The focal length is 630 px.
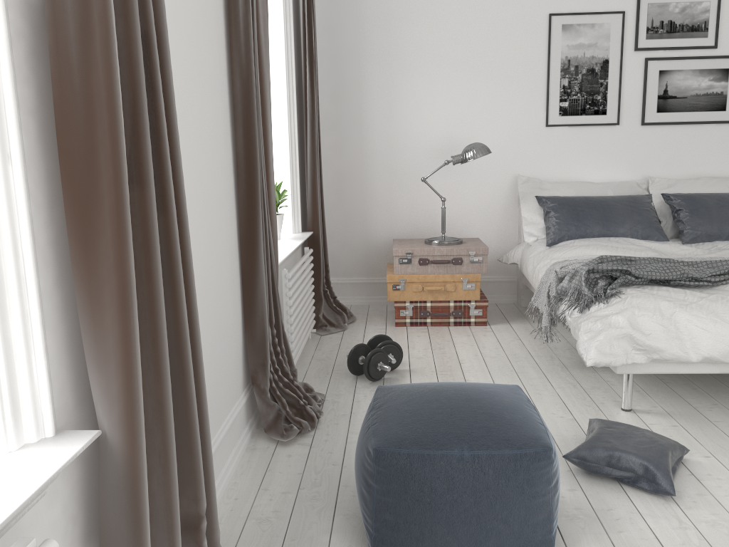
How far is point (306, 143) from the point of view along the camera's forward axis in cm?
423

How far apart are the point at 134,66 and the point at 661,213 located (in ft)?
13.9

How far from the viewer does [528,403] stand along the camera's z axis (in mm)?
2064

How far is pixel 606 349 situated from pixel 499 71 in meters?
2.78

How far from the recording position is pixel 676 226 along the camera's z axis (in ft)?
14.3

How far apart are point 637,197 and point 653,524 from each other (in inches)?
115

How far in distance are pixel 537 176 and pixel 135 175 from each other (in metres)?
4.09

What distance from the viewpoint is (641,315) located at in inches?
108

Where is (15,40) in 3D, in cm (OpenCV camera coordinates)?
(-60, -40, 108)

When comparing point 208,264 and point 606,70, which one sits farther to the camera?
point 606,70

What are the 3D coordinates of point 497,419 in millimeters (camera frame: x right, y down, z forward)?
(392, 430, 1866)

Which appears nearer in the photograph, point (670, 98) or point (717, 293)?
point (717, 293)

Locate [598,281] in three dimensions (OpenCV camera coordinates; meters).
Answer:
(1.14, 0.04, 3.07)

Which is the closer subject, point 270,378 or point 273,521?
point 273,521

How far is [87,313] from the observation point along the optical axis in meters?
1.15

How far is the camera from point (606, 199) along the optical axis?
440cm

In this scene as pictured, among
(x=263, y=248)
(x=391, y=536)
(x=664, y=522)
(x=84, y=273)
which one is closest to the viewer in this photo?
(x=84, y=273)

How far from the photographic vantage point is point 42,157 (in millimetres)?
1159

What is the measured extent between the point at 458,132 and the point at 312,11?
4.68 feet

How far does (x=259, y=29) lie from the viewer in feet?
8.82

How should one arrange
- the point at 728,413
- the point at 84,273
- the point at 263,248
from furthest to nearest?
1. the point at 728,413
2. the point at 263,248
3. the point at 84,273

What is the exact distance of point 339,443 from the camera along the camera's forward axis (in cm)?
263

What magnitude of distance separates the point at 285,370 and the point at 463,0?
3238 mm
